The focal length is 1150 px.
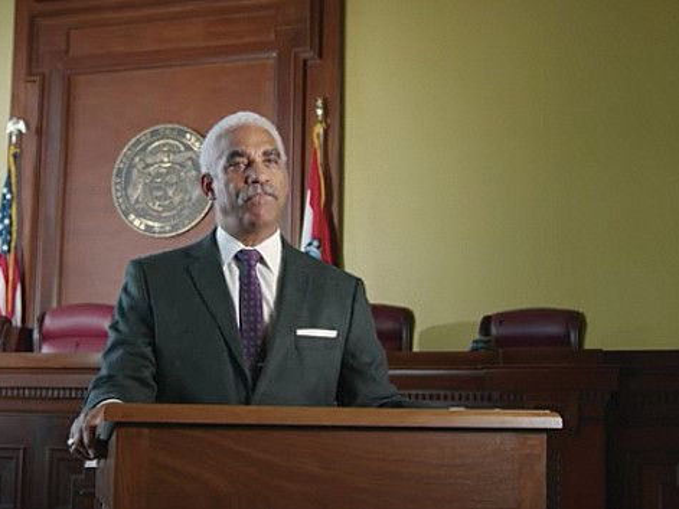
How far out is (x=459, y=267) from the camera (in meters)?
6.25

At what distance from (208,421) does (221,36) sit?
18.0ft

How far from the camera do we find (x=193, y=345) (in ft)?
6.89

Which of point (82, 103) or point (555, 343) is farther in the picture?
point (82, 103)

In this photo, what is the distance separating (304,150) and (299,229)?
0.46 metres

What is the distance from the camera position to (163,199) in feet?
22.4

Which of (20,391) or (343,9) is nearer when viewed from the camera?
(20,391)

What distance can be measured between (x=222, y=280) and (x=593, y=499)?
6.34 ft

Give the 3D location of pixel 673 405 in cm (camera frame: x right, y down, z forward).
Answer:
(111, 50, 384)

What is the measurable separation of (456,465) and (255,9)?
5.47m

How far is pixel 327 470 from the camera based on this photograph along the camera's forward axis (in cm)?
158

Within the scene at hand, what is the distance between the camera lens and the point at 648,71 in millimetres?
6147

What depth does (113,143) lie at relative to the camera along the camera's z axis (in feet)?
22.7

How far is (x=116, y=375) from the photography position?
2.03 metres

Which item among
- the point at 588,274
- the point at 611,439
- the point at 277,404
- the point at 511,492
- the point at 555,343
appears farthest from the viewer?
the point at 588,274

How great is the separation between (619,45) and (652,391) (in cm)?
286

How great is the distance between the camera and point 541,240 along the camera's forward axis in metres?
6.15

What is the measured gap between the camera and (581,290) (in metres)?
6.06

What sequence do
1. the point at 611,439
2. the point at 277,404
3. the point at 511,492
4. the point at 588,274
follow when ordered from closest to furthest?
the point at 511,492, the point at 277,404, the point at 611,439, the point at 588,274

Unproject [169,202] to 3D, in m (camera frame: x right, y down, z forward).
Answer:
(-1.02, -0.31, 6.83)

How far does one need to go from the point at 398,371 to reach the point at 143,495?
2.50 meters

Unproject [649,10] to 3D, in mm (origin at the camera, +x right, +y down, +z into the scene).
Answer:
(1654, -1301, 6191)

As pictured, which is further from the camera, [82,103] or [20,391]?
[82,103]
